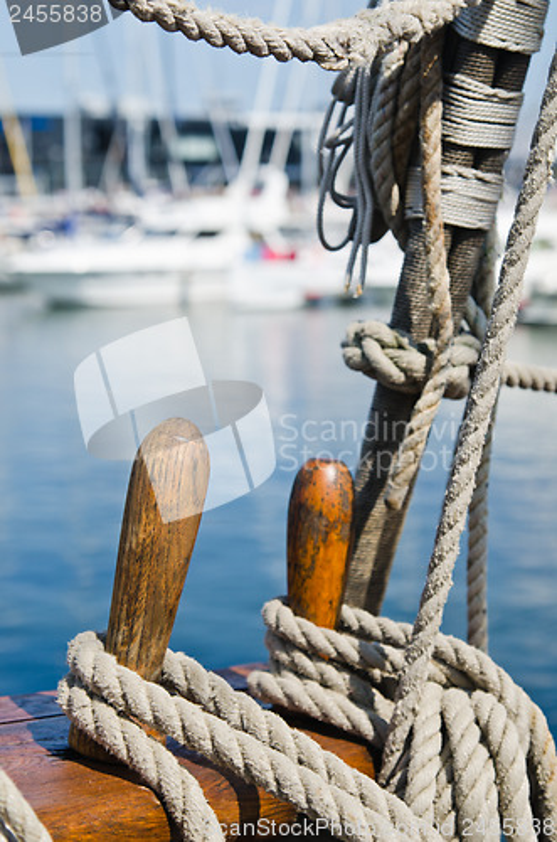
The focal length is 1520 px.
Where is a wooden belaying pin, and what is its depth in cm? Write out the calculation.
Pixel: (153, 549)
Edges: (106, 758), (184, 421)
Size in pixels = √((184 − 106)² + (758 − 421)²) = 346 px
Physical size ≈ 22.4 cm
Depth = focal length × physical size / size in pixels = 1520 × 22.4 / 346 = 98.4 cm
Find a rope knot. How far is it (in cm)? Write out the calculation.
Pixel: (408, 357)
Edges: (342, 346), (473, 371)
Size in pixels = √((473 − 342)² + (371 − 346)²) = 133 px
Physical size ≈ 10.1 cm
Depth = focal length × physical size / size in pixels = 1520 × 10.1 / 133 = 115.4 cm
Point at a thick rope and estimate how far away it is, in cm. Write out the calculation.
Pixel: (436, 277)
Edges: (399, 506), (440, 37)
Size in pixels = √((440 − 399)² + (506 − 37)²) = 471 px
Physical size ≈ 34.4 cm
Depth = focal length × physical size / size in pixels = 1520 × 34.4 / 471 = 111.0 cm
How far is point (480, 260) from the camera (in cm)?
117.8
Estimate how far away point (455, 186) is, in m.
1.119
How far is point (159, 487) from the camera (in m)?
0.975
